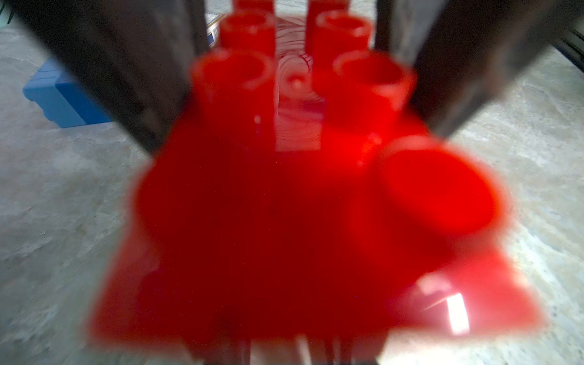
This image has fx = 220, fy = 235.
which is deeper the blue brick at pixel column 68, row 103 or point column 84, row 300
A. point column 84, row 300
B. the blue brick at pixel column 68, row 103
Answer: B
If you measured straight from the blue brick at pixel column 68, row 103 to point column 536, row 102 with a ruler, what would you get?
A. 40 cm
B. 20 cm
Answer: A
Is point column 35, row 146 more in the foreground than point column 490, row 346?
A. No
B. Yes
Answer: A
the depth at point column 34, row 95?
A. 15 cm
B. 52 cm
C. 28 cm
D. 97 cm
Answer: A
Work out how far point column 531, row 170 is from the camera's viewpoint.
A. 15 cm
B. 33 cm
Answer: A
